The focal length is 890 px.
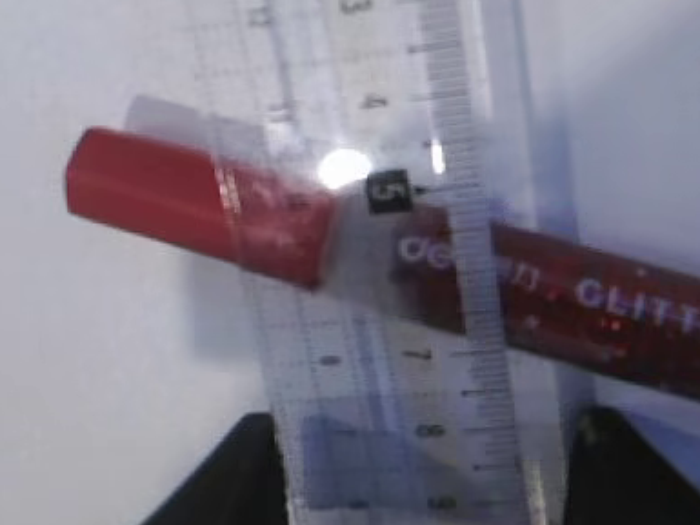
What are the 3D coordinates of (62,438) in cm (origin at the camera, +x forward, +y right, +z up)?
(14.1, -4.3, -2.7)

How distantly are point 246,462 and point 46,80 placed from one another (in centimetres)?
5.8

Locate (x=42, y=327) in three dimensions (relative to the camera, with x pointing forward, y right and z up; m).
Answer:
(0.135, -0.044, -0.009)

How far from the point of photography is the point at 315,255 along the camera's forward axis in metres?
0.100

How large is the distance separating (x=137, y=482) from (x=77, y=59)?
6.3 centimetres

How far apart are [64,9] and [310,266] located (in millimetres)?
48

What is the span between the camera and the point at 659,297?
0.099m

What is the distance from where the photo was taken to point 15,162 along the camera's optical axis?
12.7 centimetres

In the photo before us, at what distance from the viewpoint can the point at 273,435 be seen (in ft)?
0.363

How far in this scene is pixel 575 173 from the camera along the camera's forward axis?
10.7cm

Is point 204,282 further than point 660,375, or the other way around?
point 204,282

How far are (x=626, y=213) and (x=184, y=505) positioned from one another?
6.1 cm

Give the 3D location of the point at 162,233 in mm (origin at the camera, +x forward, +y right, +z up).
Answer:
(110, -22, 4)

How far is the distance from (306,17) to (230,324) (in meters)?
0.048

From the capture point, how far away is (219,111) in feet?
0.331

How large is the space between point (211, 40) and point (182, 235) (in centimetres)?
2.3

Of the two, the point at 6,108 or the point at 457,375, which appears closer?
the point at 457,375

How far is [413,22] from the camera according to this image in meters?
0.094

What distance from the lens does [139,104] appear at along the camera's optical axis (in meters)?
0.119

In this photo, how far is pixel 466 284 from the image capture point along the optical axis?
3.84 inches

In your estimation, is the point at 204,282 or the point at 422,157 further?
the point at 204,282
